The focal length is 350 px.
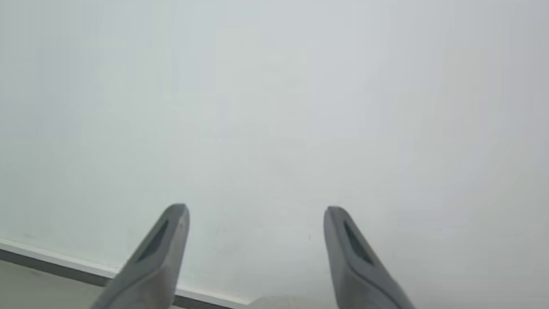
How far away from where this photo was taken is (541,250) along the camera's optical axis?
2.169 ft

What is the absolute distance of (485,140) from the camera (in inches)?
23.82

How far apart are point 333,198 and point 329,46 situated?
0.277 m

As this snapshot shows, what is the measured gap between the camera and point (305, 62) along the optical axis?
0.597m

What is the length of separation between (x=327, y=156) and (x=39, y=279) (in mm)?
772

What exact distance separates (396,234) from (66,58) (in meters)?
0.715

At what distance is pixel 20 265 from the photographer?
2.723 ft

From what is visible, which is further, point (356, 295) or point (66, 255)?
point (66, 255)

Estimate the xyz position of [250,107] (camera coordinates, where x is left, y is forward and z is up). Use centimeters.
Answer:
(4.5, 63.3, 8.3)

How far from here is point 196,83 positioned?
2.061ft

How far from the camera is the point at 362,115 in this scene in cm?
61.6

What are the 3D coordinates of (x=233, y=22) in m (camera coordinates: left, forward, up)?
(0.069, 0.588, 0.215)

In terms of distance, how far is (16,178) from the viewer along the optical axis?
73.7 centimetres

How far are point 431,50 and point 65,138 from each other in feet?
2.275

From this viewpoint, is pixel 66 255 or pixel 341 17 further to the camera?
pixel 66 255

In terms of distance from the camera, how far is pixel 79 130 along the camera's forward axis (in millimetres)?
681

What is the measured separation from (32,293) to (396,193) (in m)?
0.864

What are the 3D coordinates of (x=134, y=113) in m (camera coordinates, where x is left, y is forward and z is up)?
(0.268, 0.660, 0.077)

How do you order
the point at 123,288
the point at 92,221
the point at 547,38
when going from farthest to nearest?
the point at 92,221 → the point at 547,38 → the point at 123,288

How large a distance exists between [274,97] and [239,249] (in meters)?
0.341

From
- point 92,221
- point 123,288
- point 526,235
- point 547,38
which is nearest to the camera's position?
point 123,288

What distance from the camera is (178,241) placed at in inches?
3.73
